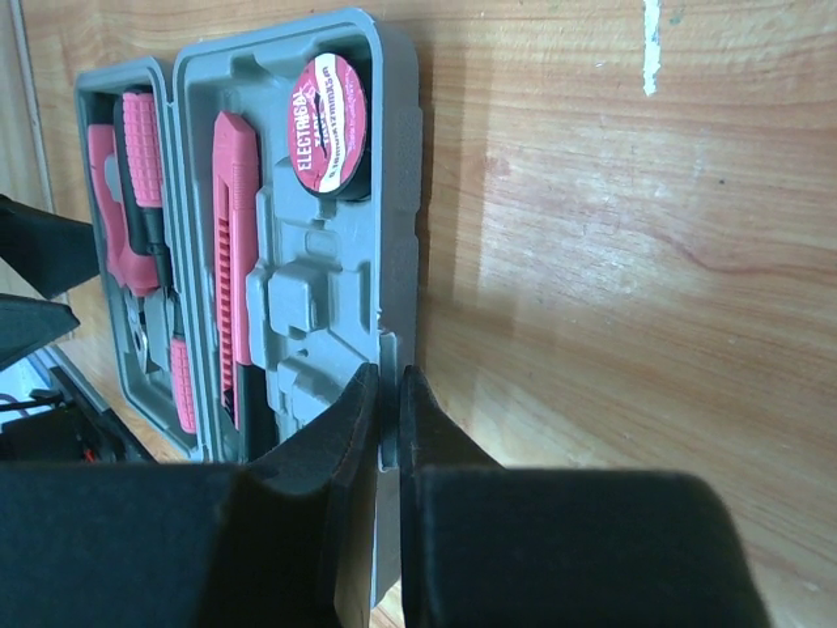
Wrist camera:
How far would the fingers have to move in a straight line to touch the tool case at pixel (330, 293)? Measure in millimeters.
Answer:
about 44 millimeters
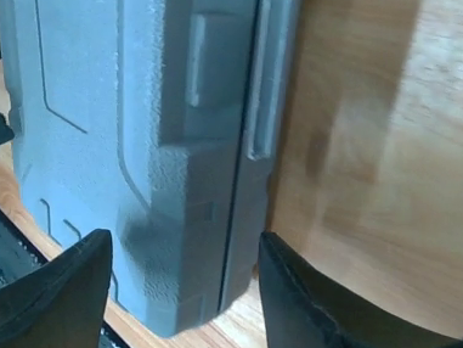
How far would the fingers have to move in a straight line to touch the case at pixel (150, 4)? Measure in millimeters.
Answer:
about 72 millimeters
